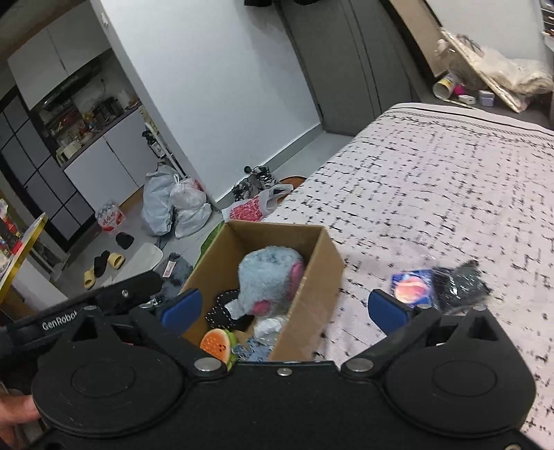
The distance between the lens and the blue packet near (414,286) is 0.27 metres.
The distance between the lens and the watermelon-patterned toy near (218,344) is 0.29 metres.
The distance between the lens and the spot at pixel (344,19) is 0.97 metres.
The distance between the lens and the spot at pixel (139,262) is 1.41 metres.
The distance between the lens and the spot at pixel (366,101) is 1.30 metres.
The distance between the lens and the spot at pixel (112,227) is 1.94 metres.
